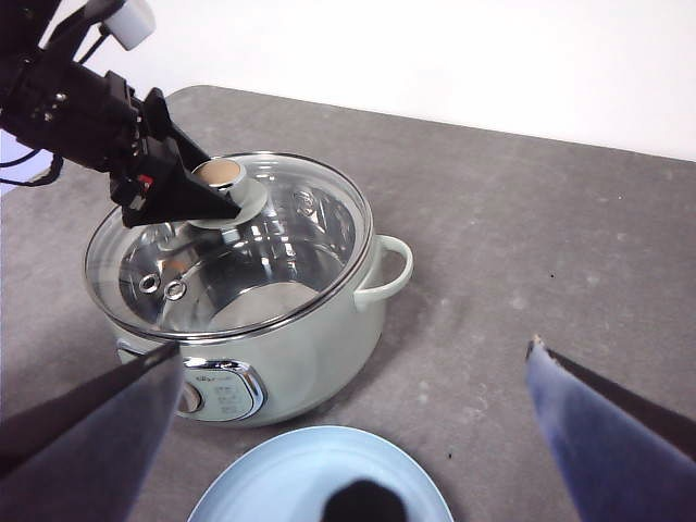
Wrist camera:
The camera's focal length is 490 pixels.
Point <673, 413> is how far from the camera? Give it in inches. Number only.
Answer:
3.7
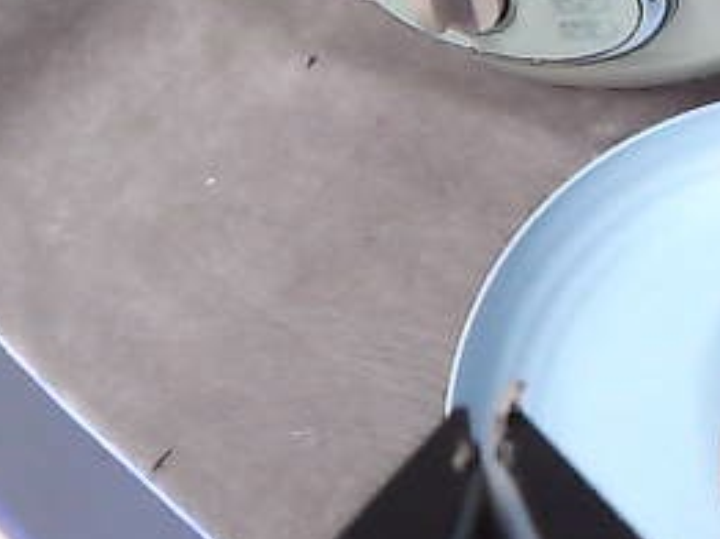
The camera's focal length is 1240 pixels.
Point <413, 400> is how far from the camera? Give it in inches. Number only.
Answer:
15.7
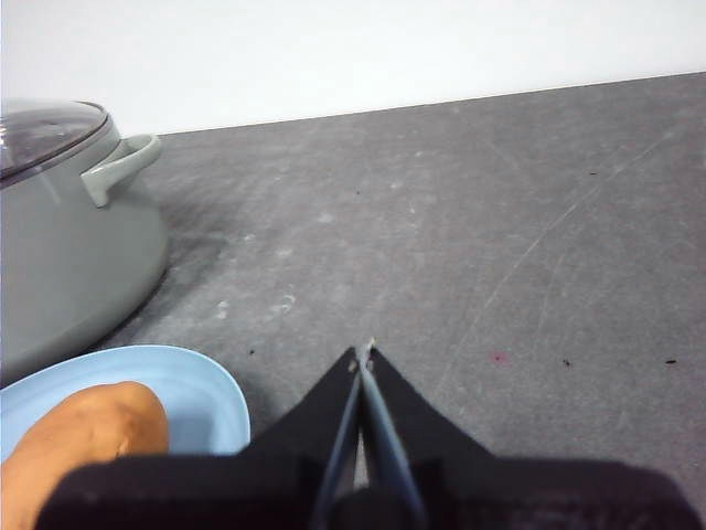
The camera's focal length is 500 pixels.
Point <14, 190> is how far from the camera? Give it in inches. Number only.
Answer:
11.3
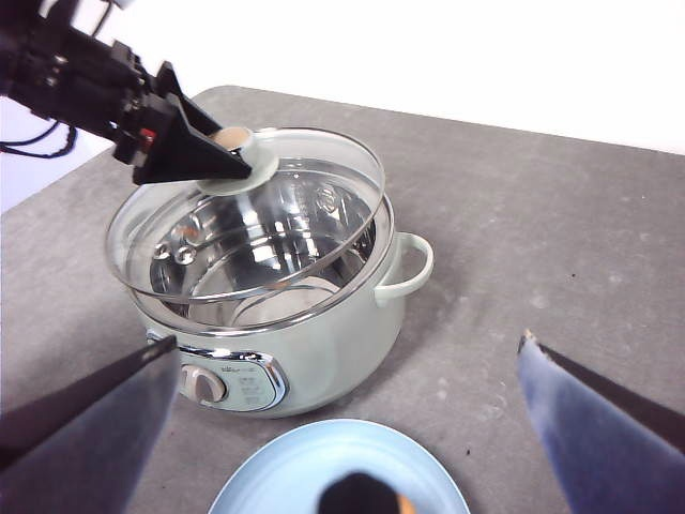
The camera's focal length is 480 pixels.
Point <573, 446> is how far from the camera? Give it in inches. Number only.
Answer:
4.1
